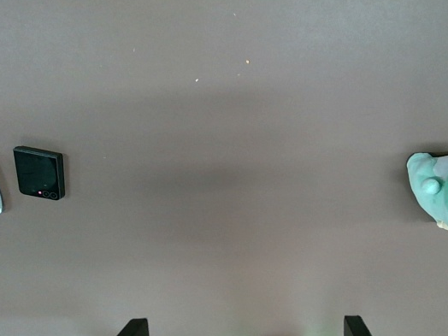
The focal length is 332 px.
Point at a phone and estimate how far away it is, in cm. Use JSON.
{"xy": [40, 173], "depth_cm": 54.7}
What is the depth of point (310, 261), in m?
0.616
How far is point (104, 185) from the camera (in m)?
0.570
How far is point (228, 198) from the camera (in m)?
0.570
